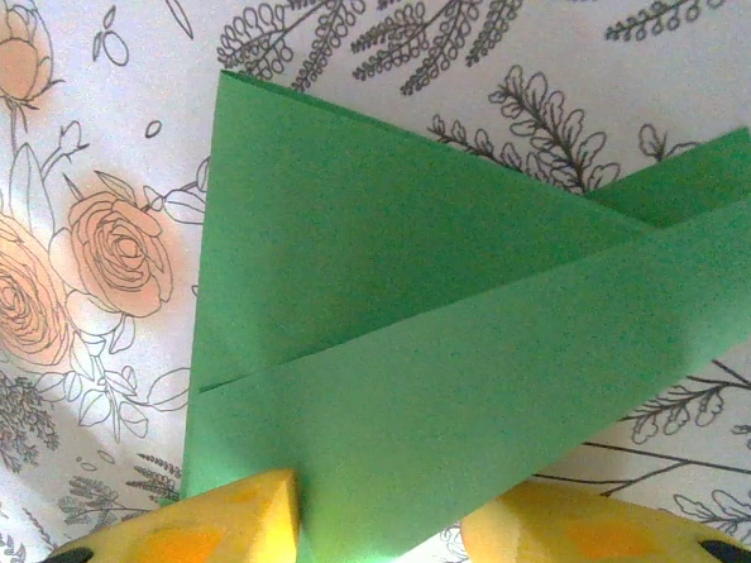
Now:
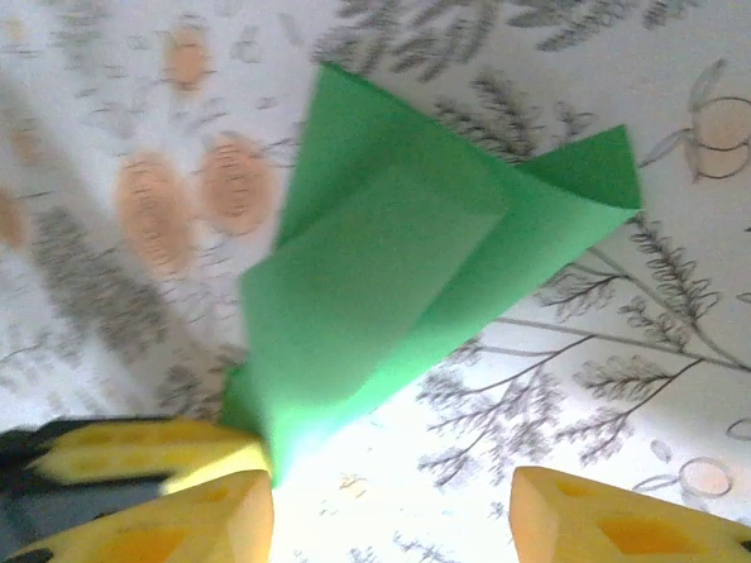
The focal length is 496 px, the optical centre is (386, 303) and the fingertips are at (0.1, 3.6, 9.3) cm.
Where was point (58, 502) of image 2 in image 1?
out of view
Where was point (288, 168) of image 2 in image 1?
[201, 225]
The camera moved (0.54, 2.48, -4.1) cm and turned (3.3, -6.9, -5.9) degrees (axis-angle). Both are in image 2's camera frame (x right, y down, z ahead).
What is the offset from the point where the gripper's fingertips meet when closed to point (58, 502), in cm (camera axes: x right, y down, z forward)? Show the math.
In image 1: out of view, so can't triangulate
Estimated depth ≈ 12.3 cm
Right of the camera ≈ -8.3 cm
Down from the camera ≈ 5.0 cm
Offset = (right, down, depth) − fingertips = (-8.3, 5.0, 12.3) − (0.1, 3.6, 9.3) = (-8.4, 1.4, 3.0) cm
If I closed now, would that point be between the fingertips? no
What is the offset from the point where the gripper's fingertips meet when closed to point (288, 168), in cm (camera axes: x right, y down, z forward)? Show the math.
In image 1: (201, 225)
Lens distortion: small
With the camera's turn undone = (201, 225) rotated by (-3.3, 6.9, 5.9) degrees = (275, 241)
Disparity in y = 241 − 168 = 73 px
Pixels from centre = 241 − 303 = -62 px
Depth = (focal length × move down − pixels from centre × move ahead) / disparity = (496 × 2.48 − (-62) × (-4.1)) / 73 = (1230.08 − 254.2) / 73 = 975.88 / 73 = 13.4 cm
Right of the camera = (x − centre x) × depth / focal length = (288 − 386) × 13.4 / 496 = -2.6 cm
Down from the camera = (y − centre y) × depth / focal length = (168 − 303) × 13.4 / 496 = -3.6 cm
Offset = (right, down, depth) − fingertips = (-2.6, -3.6, 13.4) − (0.1, 3.6, 9.3) = (-2.7, -7.2, 4.1) cm
If I closed now, would that point be between the fingertips? no
